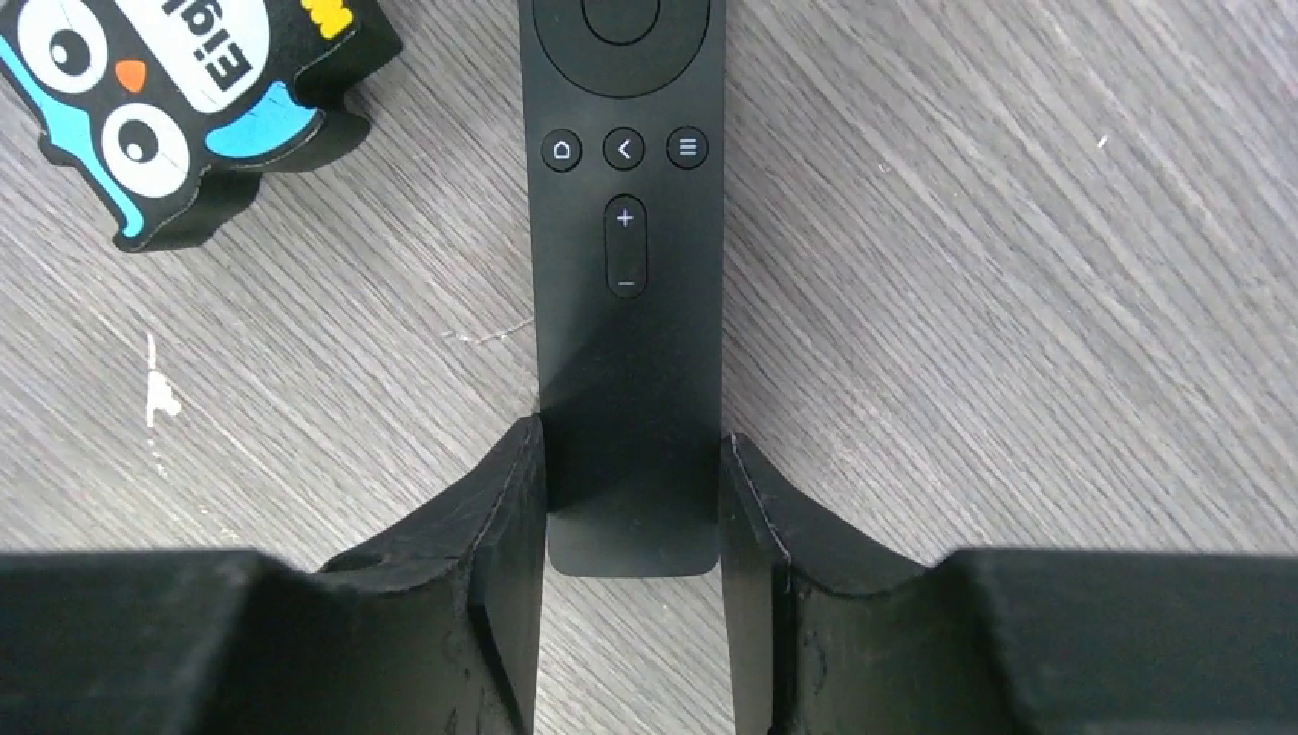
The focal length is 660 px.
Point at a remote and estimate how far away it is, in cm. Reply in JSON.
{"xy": [623, 57], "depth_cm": 12.1}
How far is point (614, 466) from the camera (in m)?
0.140
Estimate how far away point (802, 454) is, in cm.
15.1
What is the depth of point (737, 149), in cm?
13.6
